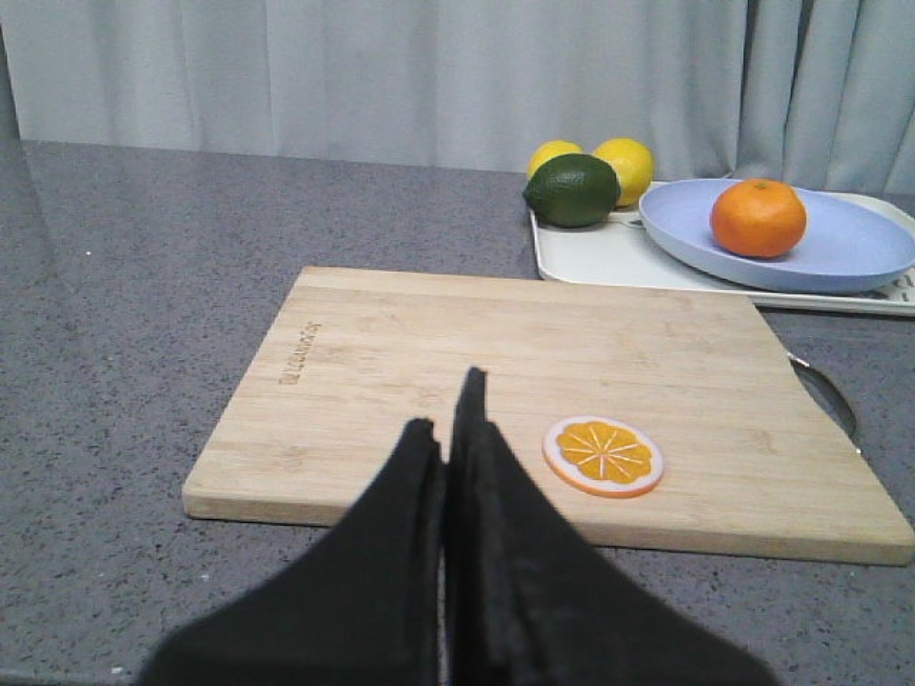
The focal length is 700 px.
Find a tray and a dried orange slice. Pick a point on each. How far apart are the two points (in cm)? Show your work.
Tray: at (601, 257), depth ≈ 60.4 cm
Dried orange slice: at (604, 455), depth ≈ 34.5 cm
Offset in the image plane ≈ 12.7 cm
Depth offset = 60.4 - 34.5 = 25.9 cm
Distance = √(offset in the image plane² + depth offset²) = √(12.7² + 25.9²) = 28.8 cm
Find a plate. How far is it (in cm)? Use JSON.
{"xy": [858, 250], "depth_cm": 62.2}
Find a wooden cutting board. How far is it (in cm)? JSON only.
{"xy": [429, 358], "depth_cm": 42.2}
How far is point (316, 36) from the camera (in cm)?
74.7
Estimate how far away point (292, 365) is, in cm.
40.6
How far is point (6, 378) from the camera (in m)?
0.409
